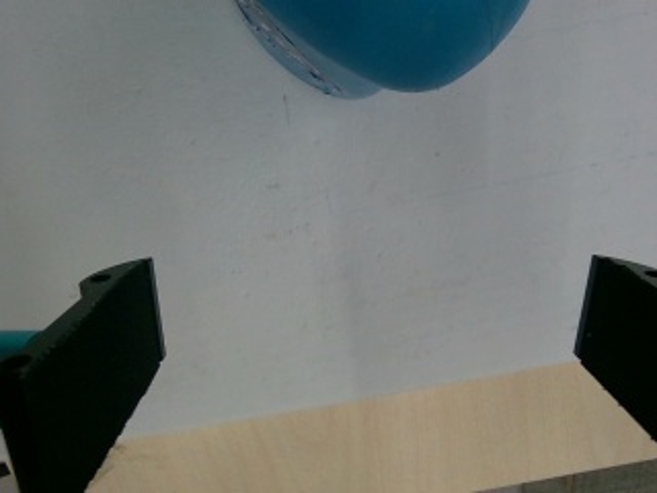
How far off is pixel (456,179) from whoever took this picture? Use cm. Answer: 24 centimetres
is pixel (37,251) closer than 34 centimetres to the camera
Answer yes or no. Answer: yes
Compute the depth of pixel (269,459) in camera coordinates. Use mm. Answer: 308 millimetres
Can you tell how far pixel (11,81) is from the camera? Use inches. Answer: 8 inches
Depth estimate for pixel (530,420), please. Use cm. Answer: 31 centimetres
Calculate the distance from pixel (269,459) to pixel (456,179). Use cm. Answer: 22 centimetres
